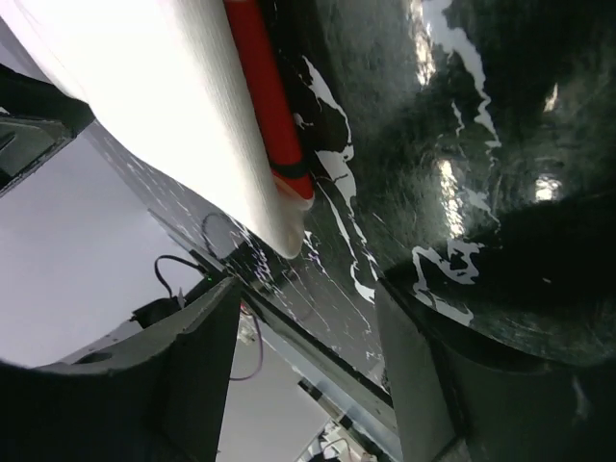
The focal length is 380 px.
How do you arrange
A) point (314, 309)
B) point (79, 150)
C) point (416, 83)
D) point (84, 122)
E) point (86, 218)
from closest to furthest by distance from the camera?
point (416, 83), point (314, 309), point (84, 122), point (79, 150), point (86, 218)

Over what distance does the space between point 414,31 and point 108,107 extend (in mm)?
170

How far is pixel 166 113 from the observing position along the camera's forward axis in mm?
125

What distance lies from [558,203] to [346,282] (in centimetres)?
12.5

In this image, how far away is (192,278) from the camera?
0.931 m

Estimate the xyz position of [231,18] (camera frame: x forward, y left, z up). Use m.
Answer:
(0.083, 0.018, 0.048)

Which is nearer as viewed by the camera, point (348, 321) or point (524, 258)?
point (524, 258)

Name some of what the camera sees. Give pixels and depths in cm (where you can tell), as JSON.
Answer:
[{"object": "red band", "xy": [270, 107]}, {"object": "shirt", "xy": [174, 107], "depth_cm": 11.4}]

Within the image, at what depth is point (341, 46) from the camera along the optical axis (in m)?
0.078

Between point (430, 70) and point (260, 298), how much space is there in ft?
1.439

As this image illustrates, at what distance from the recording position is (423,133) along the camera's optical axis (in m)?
0.079

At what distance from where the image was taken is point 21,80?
290 mm

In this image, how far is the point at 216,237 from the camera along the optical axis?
1.256 feet

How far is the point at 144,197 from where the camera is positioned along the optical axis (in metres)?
0.654

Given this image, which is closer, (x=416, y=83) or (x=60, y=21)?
(x=416, y=83)

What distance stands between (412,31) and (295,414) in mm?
2636

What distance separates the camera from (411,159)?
0.088 metres

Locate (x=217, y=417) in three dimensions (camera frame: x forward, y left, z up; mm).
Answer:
(110, 28, -54)
